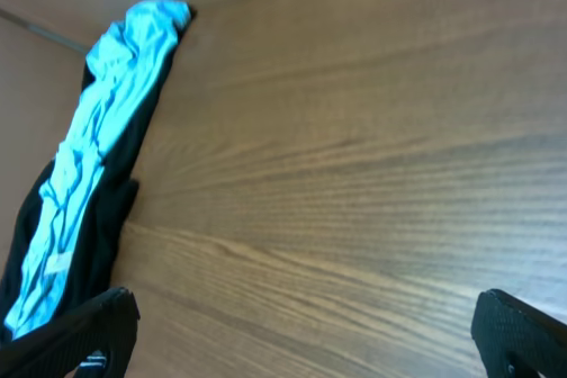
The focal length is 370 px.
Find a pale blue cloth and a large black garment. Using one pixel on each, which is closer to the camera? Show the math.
Pale blue cloth: at (129, 52), depth ~ 65.1 cm
Large black garment: at (109, 205), depth ~ 53.2 cm
Depths: 53.2 < 65.1
Answer: large black garment
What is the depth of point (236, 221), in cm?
41.5
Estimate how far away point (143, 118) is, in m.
0.602
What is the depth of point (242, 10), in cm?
56.1
